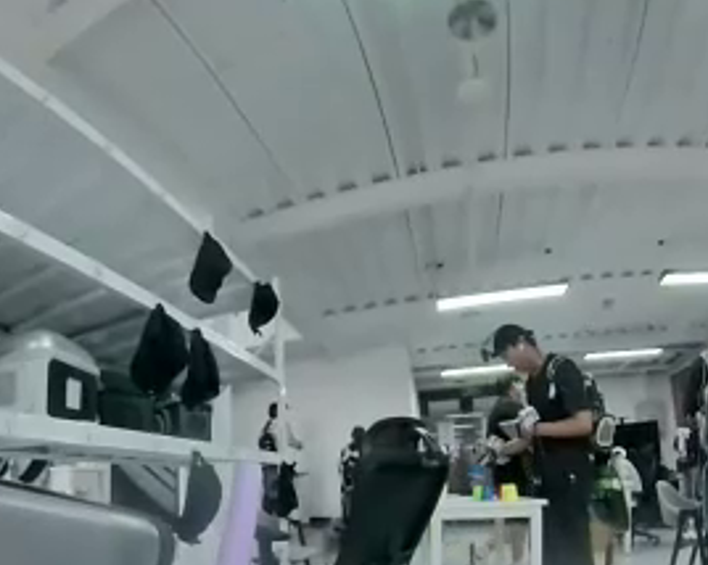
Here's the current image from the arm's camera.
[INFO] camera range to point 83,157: 108.6 centimeters
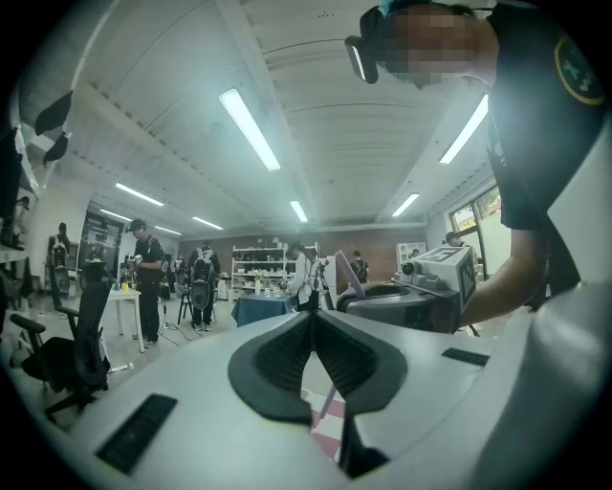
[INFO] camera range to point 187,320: 220.7 centimeters
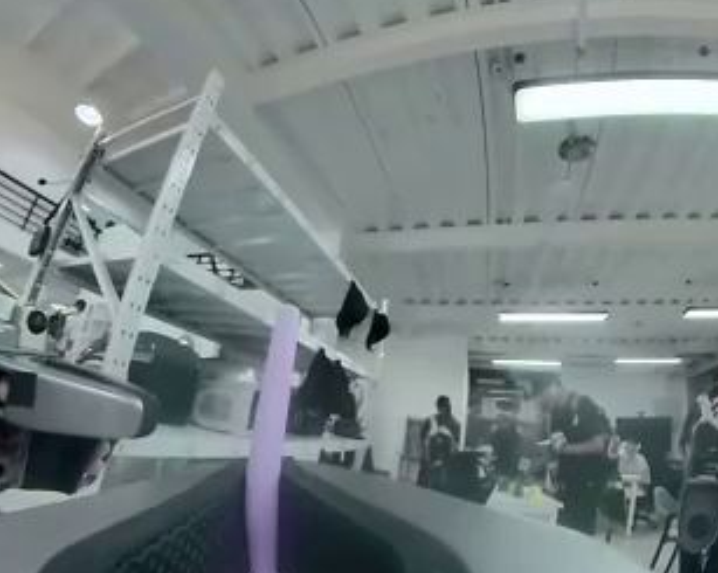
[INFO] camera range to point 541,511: 197.0 centimeters
